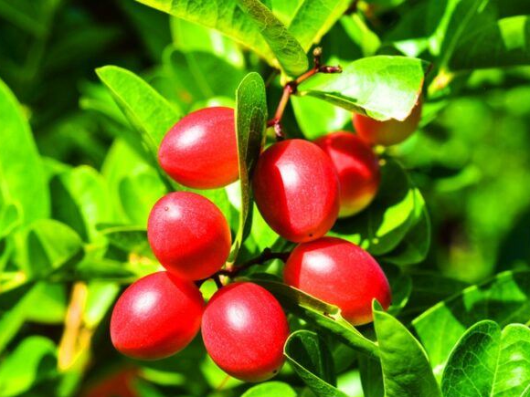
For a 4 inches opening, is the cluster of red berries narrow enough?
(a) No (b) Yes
b

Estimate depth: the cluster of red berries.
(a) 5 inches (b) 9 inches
b

